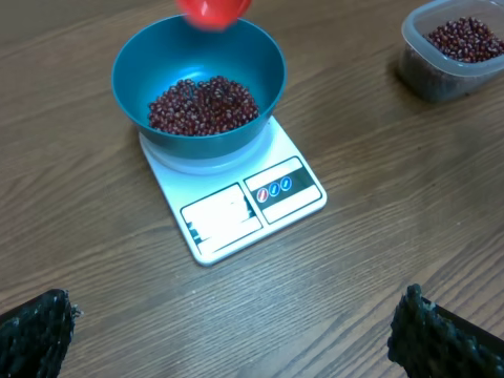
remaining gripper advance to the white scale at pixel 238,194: 24.6cm
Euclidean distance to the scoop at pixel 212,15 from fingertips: 25.3cm
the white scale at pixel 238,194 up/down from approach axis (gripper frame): Down: 8.9cm
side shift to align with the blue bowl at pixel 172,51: Left: 7.5cm
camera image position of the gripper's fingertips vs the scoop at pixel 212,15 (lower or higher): Lower
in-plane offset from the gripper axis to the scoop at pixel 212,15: Left: 2.1cm / up: 7.8cm
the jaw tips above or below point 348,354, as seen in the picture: Above
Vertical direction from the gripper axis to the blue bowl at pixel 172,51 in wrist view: Up
